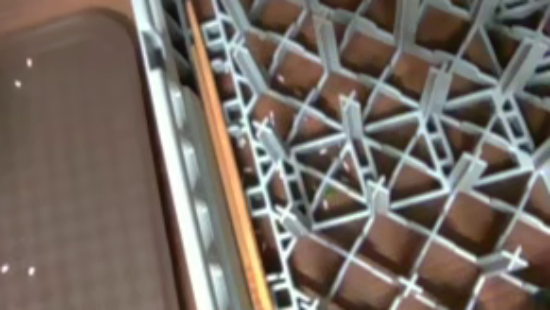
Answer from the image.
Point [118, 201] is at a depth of 45.9 cm.
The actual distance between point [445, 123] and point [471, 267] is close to 9.5 cm.
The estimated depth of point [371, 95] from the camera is 43.5 cm.
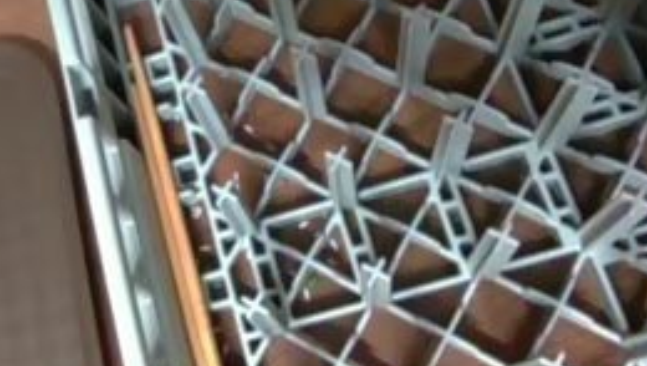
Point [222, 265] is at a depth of 42.5 cm.
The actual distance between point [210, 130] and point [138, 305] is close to 11.0 cm.
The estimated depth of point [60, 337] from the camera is 43.5 cm.
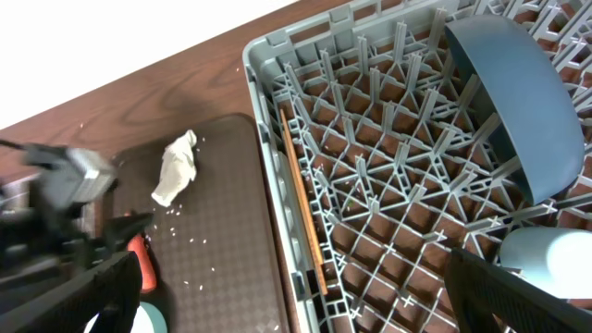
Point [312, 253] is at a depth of 40.1 cm.
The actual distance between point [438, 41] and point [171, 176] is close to 46.7 cm.
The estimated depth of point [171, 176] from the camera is 49.7 cm.
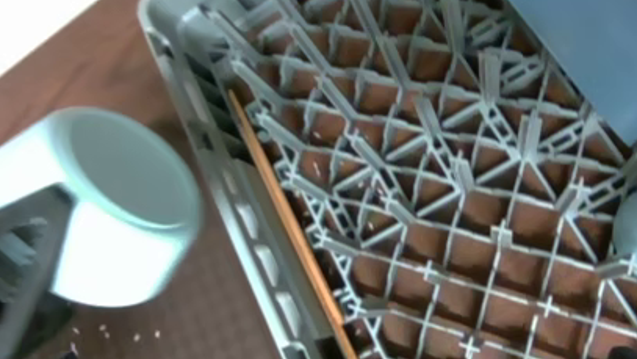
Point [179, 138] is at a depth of 52.3 cm.
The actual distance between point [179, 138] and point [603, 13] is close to 40.0 cm.
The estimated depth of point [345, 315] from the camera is 40.8 cm.
